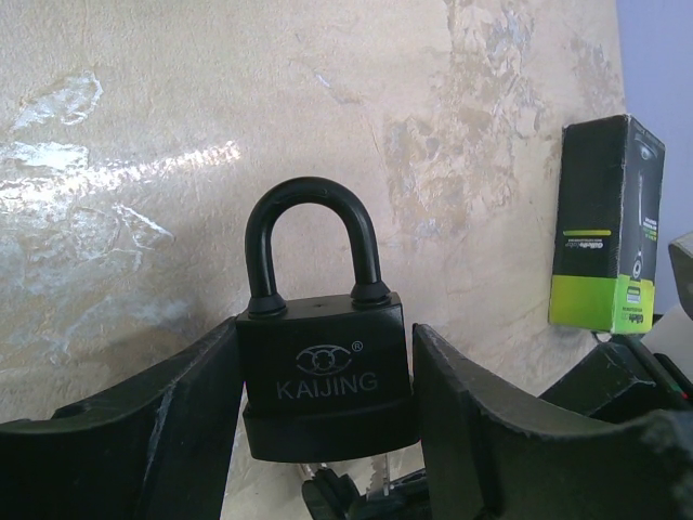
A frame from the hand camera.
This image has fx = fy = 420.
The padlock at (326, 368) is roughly 50 mm across.
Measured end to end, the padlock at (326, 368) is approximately 86 mm.
